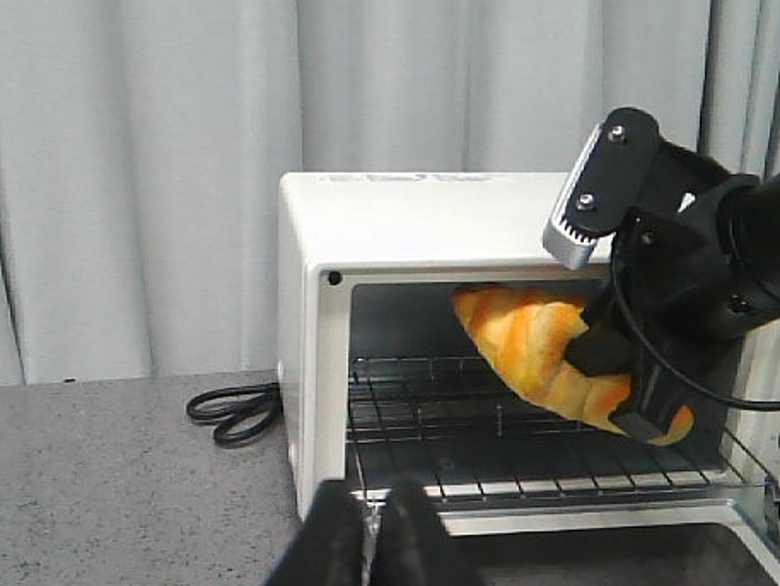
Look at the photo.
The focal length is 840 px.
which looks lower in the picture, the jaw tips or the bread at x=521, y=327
The jaw tips
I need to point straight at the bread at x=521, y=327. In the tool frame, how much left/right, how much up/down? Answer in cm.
Right 8.6 cm, down 10.4 cm
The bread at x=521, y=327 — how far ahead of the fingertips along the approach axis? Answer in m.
0.330 m
